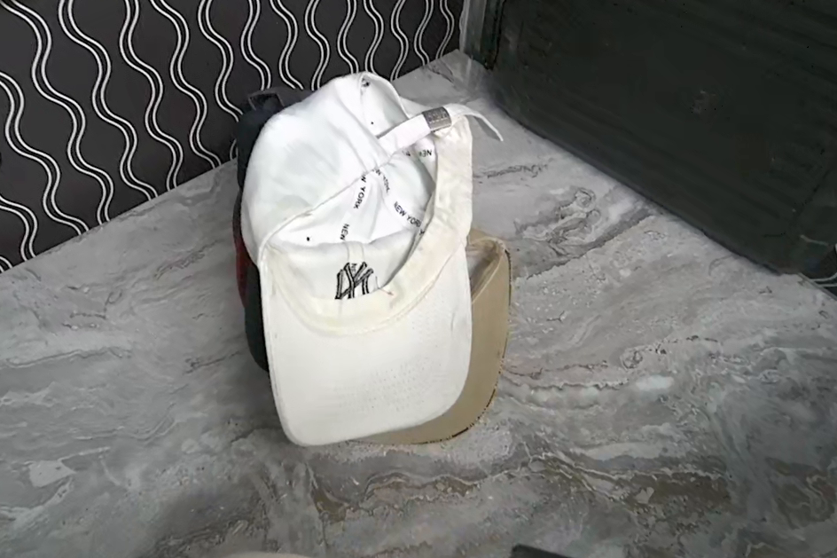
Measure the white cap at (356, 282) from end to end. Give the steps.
Real size ≈ 25.5 cm
Opposite edges: (356, 74), (356, 437)
Size in pixels = 437 - 74 = 363 px
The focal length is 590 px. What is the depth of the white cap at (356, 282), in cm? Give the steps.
Distance = focal length · real size / size in pixels = 590 · 25.5 / 363 = 41.4 cm
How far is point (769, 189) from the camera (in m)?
0.516
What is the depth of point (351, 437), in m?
0.439
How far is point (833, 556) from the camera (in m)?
0.413
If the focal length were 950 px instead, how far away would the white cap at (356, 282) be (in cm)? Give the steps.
Distance = focal length · real size / size in pixels = 950 · 25.5 / 363 = 66.7 cm
